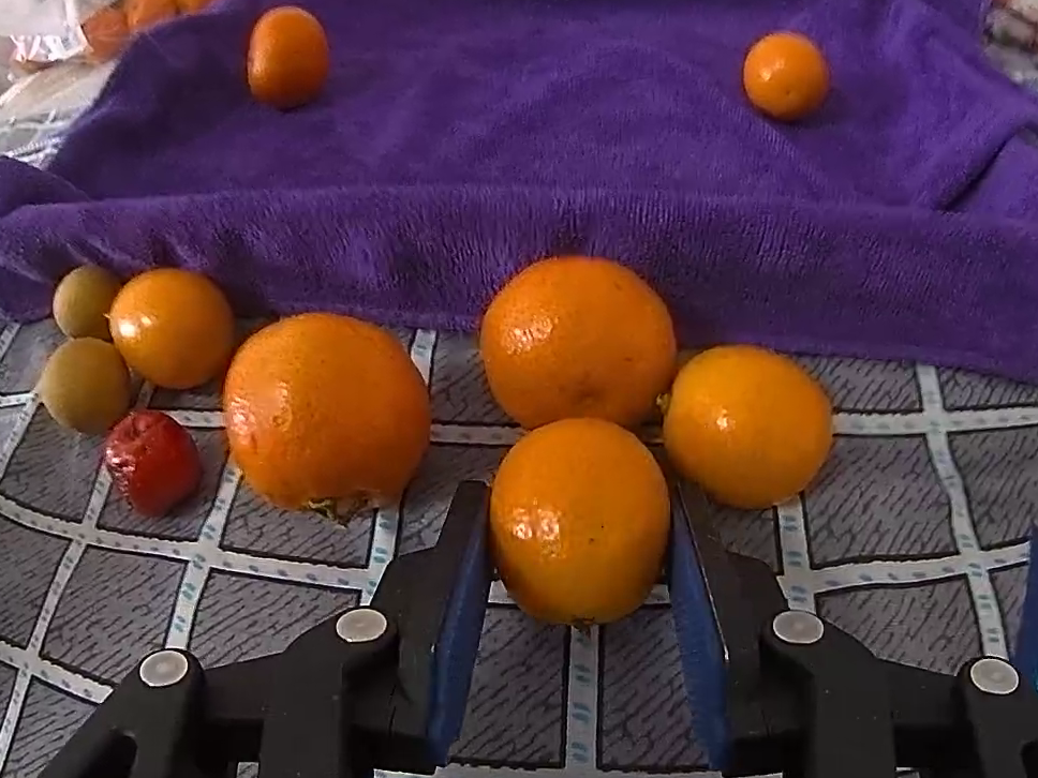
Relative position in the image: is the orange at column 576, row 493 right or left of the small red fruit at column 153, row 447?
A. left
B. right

B. right

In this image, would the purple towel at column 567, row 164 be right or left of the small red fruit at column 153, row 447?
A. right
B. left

A. right

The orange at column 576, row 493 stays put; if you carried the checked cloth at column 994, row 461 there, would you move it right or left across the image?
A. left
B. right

A. left

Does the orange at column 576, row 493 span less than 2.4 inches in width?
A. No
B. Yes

B. Yes

